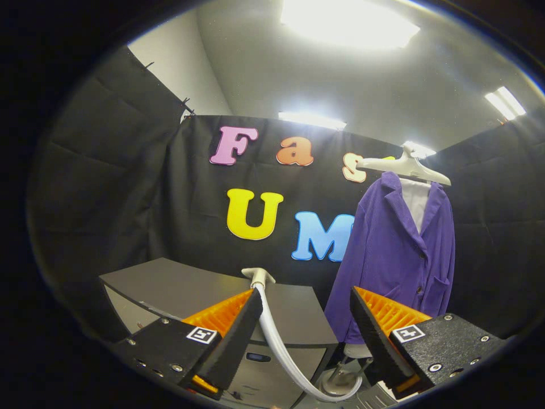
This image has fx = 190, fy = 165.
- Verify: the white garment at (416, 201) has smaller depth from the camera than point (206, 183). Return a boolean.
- True
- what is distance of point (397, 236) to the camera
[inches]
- 16.6 in.
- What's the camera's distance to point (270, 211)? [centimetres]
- 102.4 cm.
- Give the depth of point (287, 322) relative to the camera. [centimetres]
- 29.0 cm.
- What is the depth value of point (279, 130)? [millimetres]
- 1158 mm.
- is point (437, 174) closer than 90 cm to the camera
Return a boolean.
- True
